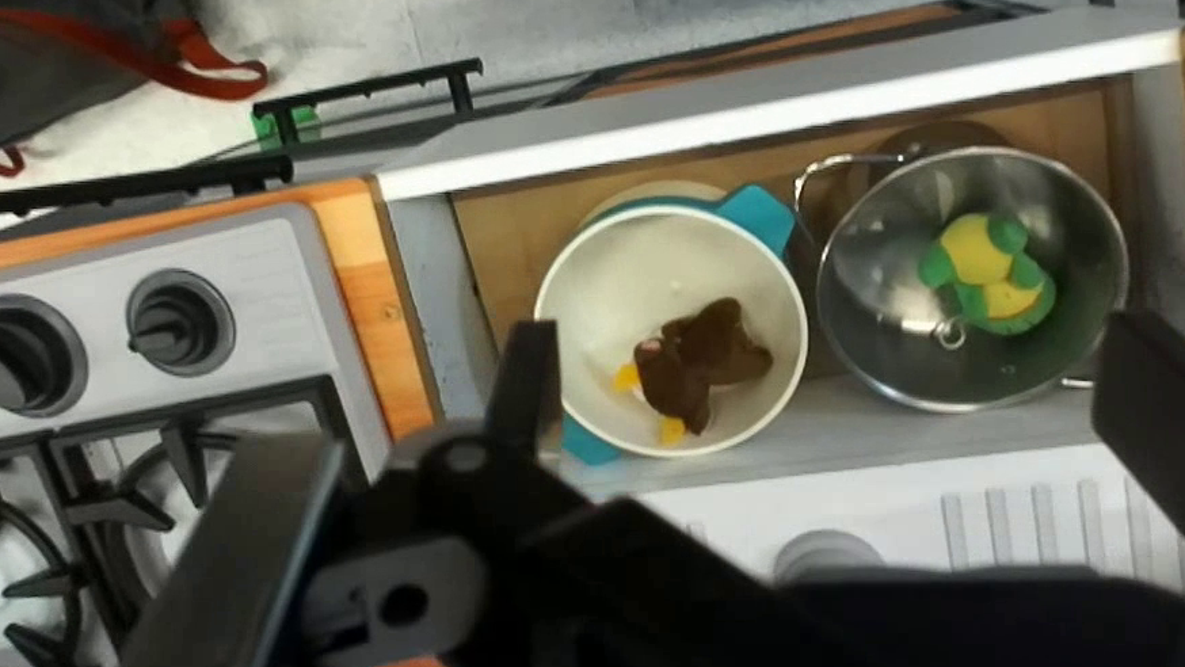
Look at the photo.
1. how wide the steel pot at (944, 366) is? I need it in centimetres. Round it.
14 cm
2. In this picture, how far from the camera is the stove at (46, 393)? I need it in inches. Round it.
18 in
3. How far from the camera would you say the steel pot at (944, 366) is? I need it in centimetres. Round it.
47 cm
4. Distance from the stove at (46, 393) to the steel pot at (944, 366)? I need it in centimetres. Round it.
42 cm
